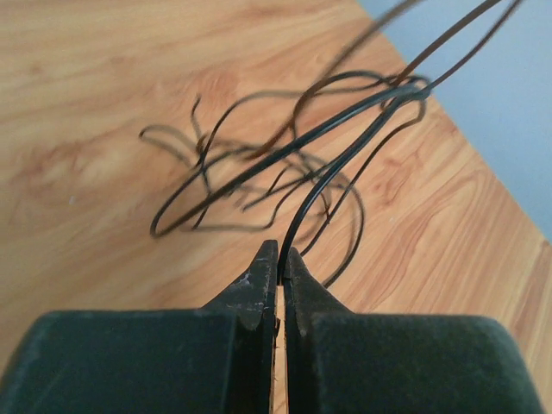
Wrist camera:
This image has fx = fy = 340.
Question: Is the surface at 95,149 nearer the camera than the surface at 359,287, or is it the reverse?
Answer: the surface at 95,149

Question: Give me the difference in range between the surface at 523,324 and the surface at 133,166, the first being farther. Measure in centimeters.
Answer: 11.0 cm

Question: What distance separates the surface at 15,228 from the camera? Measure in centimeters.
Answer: 15.0 cm

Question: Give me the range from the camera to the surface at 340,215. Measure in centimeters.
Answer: 24.4 cm

